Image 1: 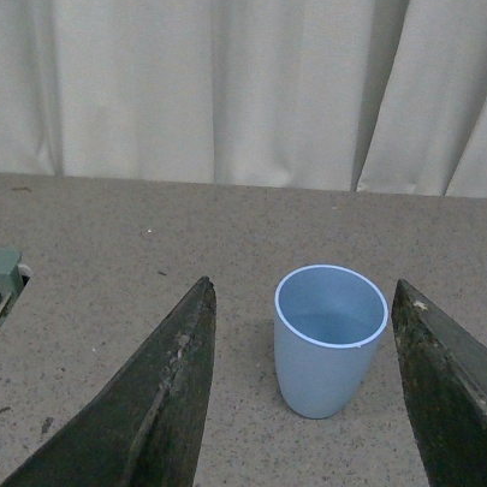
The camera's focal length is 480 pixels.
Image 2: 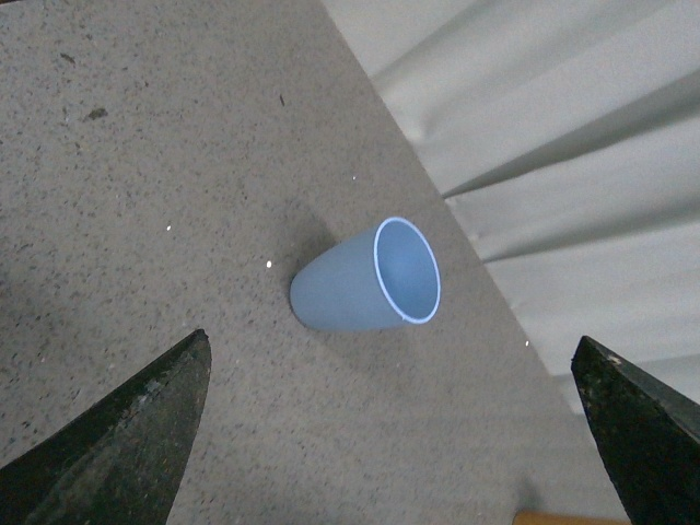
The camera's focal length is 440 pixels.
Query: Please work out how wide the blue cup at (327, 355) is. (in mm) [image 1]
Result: About 73 millimeters.
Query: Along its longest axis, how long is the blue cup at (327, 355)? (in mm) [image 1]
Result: I'd say 115 millimeters.
